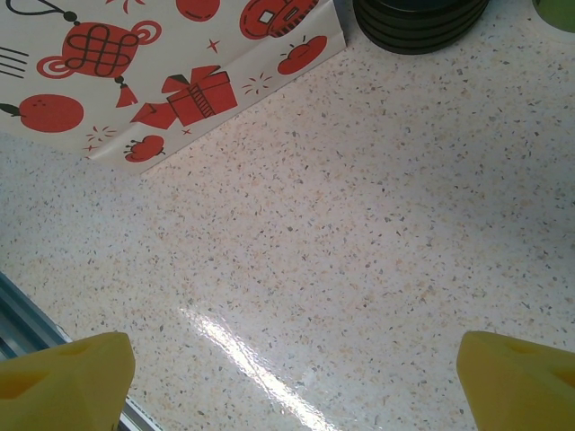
Q: To grab the bag near (117,83), do I steer left or right?
A: Left.
Q: Along the approach axis only, how far from the fingertips to the bag near (117,83) (millimetres)? A rough figure will do.
A: 157 mm.
Q: Find the gripper-frame vertical offset from the pointing axis to the bag near (117,83). Give it in millimetres. A rough figure will do.
A: 53 mm up.
